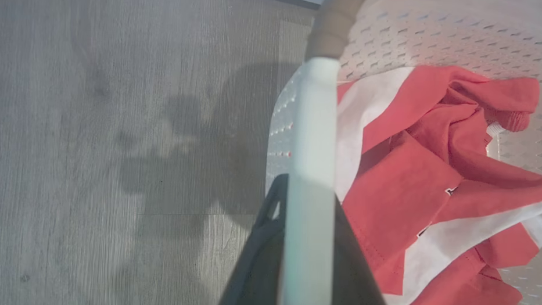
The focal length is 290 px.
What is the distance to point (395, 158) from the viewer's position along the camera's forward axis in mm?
181

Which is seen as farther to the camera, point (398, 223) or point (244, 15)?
point (244, 15)

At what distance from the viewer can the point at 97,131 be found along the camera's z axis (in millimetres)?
400

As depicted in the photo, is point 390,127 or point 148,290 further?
point 148,290

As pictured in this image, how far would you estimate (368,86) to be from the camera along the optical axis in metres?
0.188

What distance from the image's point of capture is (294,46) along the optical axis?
45.7 centimetres

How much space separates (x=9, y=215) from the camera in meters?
0.378

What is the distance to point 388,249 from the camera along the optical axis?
17.1 cm

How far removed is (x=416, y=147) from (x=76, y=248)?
0.416 m

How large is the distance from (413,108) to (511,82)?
9.9 centimetres

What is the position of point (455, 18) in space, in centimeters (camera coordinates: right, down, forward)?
(10.3, -7.5, 14.5)

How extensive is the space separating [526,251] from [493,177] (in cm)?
5.9

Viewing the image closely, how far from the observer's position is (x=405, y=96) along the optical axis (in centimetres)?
18.7

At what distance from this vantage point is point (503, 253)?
175 mm

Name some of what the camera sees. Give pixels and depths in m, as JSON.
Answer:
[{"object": "white plastic loop handle", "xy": [312, 178], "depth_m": 0.070}]

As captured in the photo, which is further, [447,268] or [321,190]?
[447,268]

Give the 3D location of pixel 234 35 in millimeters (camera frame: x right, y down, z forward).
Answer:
(-55, -178, 441)

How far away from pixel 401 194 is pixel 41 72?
45.3 cm
